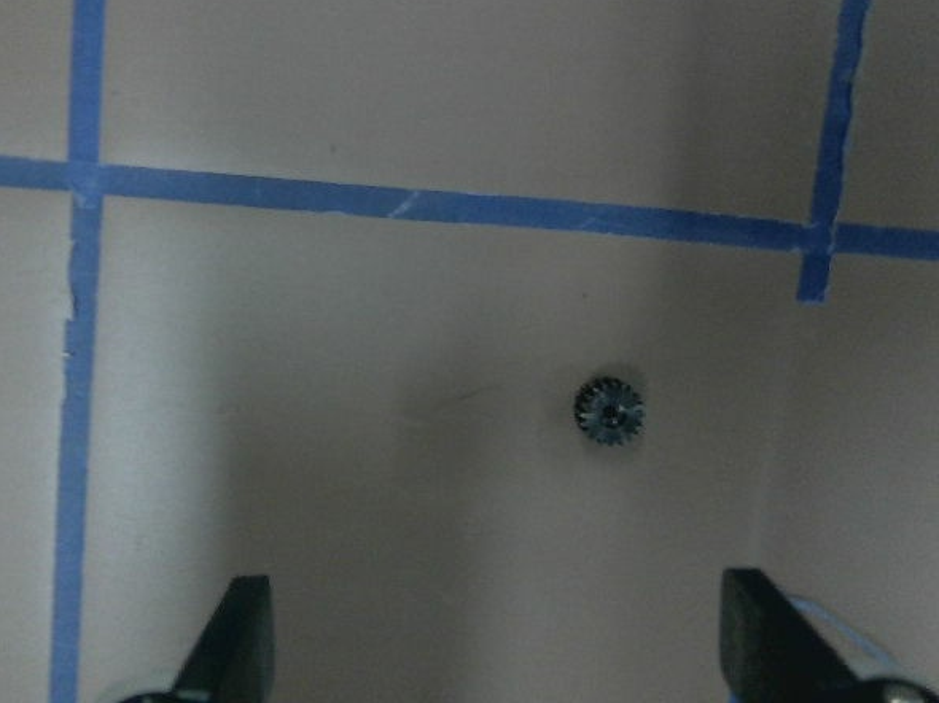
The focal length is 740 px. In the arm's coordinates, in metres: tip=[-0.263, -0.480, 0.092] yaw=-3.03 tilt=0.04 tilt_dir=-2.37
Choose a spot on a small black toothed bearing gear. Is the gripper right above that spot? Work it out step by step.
Small black toothed bearing gear: pixel (608, 404)
Spot straight below the gripper: (463, 467)
Error right in the image ≈ 0.049 m
Error up in the image ≈ 0.022 m
Image right, in the arm's axes = (cos(yaw), sin(yaw)) = (cos(-3.03), sin(-3.03)) = (-0.994, -0.111)
Image up, in the arm's axes = (-sin(yaw), cos(yaw)) = (0.111, -0.994)
Move = error right · image right + error up · image up = 0.049 · (-0.994, -0.111) + 0.022 · (0.111, -0.994) = (-0.046, -0.027) m
Target = tip + move = (-0.263, -0.480) + (-0.046, -0.027) = (-0.309, -0.507) m
Length of the move = √((-0.046)² + (-0.027)²) = 0.053 m
Lined up (within 0.02 m)? 0.053 ≥ 0.02, so no
